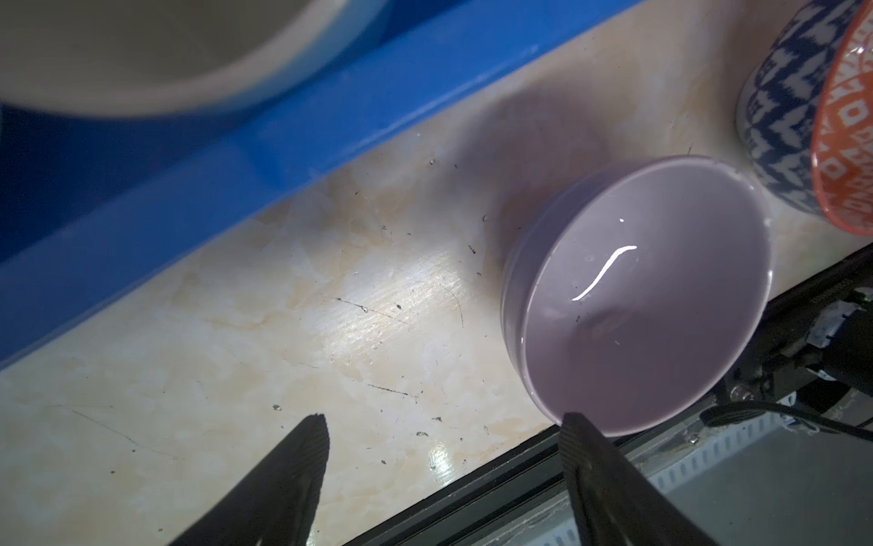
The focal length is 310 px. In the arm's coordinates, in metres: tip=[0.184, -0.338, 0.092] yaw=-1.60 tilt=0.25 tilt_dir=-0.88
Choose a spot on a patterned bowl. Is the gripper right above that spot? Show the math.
Patterned bowl: at (780, 95)
Going straight down, the gripper lands at: (408, 312)
Error right in the picture ≈ 0.161 m
Error up in the picture ≈ 0.103 m
Picture right, in the arm's axes = (cos(yaw), sin(yaw)) = (cos(-1.60), sin(-1.60)) = (-0.029, -1.000)
Picture up, in the arm's axes = (-sin(yaw), cos(yaw)) = (1.000, -0.029)
Move = error right × picture right + error up × picture up = 0.161 × (-0.029, -1.000) + 0.103 × (1.000, -0.029) = (0.098, -0.164) m
New position = tip + move = (0.184, -0.338) + (0.098, -0.164) = (0.282, -0.502) m
Distance to move = √(0.098² + (-0.164)²) = 0.191 m
Lined up (within 0.02 m)? 0.191 ≥ 0.02, so no
